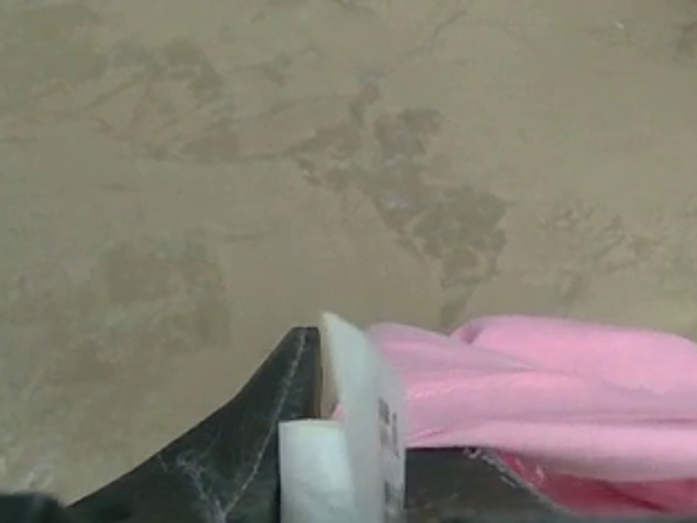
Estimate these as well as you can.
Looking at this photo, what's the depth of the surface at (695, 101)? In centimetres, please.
About 75.8 centimetres from the camera.

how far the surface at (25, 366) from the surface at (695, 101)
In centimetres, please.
The distance is about 59.2 centimetres.

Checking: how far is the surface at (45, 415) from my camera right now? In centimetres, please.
The surface at (45, 415) sits about 52.5 centimetres away.

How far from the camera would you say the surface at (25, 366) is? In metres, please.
Estimated at 0.530 metres.

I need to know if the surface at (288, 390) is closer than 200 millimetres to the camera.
Yes

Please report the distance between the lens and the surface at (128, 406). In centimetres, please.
Roughly 54.0 centimetres.

